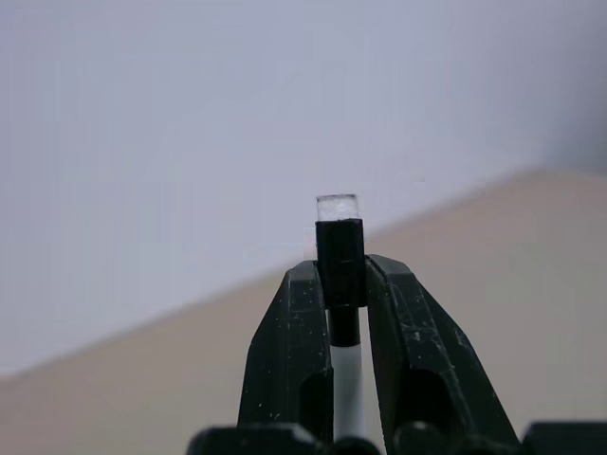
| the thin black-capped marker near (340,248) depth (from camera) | 10 centimeters. |
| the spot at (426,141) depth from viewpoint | 64 centimeters. |
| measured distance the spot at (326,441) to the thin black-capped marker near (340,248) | 5 centimeters. |
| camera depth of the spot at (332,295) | 10 centimeters. |
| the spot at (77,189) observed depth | 50 centimeters. |
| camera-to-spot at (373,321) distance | 9 centimeters. |
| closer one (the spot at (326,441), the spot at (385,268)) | The spot at (326,441). |
